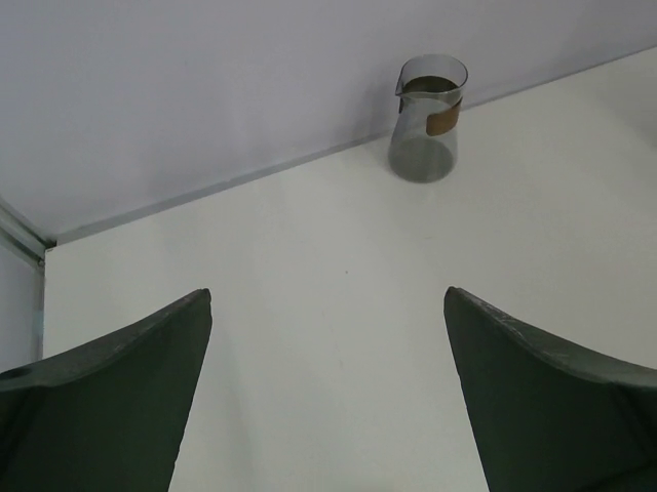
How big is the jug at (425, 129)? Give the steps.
True span ~ 14.9 cm
Edge pixels: (418, 182), (436, 54)
Apparent span = sqrt((436 - 418)**2 + (182 - 54)**2) = 129 px
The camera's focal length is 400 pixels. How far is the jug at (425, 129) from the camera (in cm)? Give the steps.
Distance from the camera = focal length * true span / apparent span = 400 * 14.9 / 129 = 46.2 cm
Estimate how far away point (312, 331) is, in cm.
41.8
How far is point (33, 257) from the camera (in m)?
0.513
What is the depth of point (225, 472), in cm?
35.2
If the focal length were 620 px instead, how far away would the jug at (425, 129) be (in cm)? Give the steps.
Distance from the camera = focal length * true span / apparent span = 620 * 14.9 / 129 = 71.6 cm
